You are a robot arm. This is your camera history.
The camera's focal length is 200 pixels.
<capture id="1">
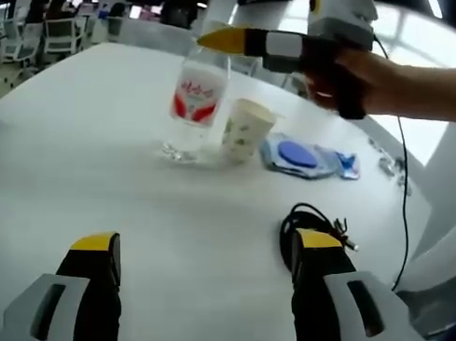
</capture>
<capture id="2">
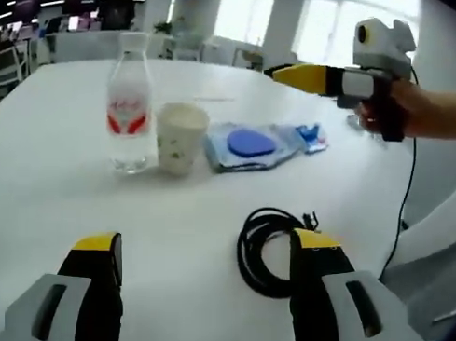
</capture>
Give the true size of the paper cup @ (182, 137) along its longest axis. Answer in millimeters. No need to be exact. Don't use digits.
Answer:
ninety-eight millimetres
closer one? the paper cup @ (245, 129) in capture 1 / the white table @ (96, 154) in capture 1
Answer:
the white table
